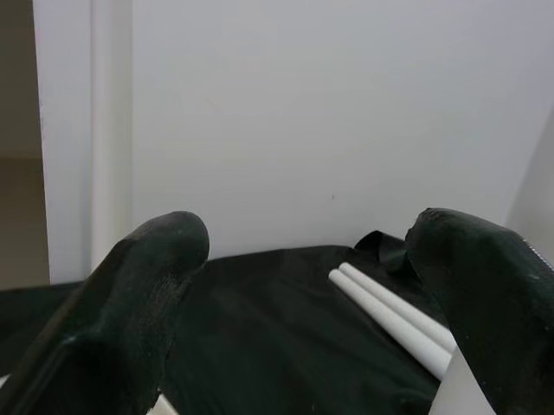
Q: How far away from the viewer does the spot at pixel (388, 305) sit?
A: 20 inches
Q: The spot at pixel (171, 44) from the spot at pixel (505, 285), distance?
A: 21 inches
Q: Using depth, how far is the spot at pixel (487, 297) from the spot at pixel (357, 336)?
A: 17 inches
Q: What's nearer the camera in this picture, the spot at pixel (171, 44) or the spot at pixel (371, 258)?
A: the spot at pixel (171, 44)
Q: Is the gap between the camera and the spot at pixel (487, 297) smaller than 1 inch? (yes/no)
A: no
Q: If I'm looking through this camera, how far away is the spot at pixel (357, 336)?
A: 19 inches
Q: How far apart are the spot at pixel (106, 284) and the spot at pixel (388, 305) in real space, point to point?
A: 20 inches
